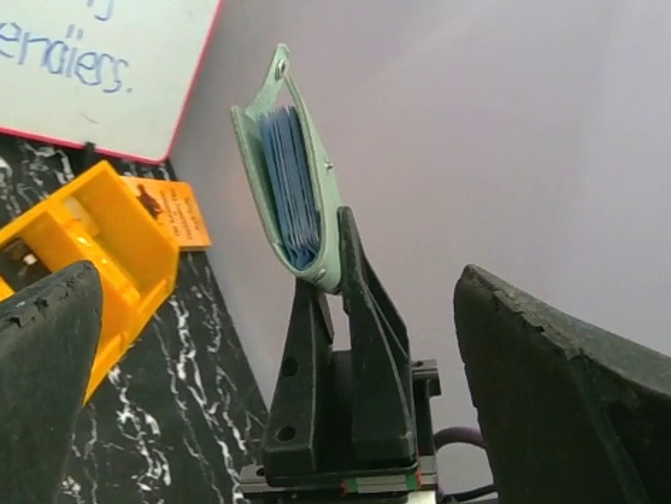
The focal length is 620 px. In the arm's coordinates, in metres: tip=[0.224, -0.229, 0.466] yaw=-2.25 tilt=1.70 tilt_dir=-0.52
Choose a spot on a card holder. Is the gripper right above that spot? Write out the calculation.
Card holder: at (285, 162)
Where the gripper would land: left of the image
Gap right in the image ~ 0.023 m
Gap up in the image ~ 0.088 m
Image right, in the arm's axes = (cos(yaw), sin(yaw)) = (cos(-2.25), sin(-2.25)) = (-0.628, -0.778)
Image up, in the arm's axes = (-sin(yaw), cos(yaw)) = (0.778, -0.628)
Move = gap right * image right + gap up * image up = 0.023 * (-0.628, -0.778) + 0.088 * (0.778, -0.628) = (0.054, -0.073) m
New position = tip + move = (0.224, -0.229) + (0.054, -0.073) = (0.278, -0.302) m
Length of the move = sqrt(0.054**2 + (-0.073)**2) = 0.091 m
Lined up (within 0.02 m)? 0.091 >= 0.02, so no
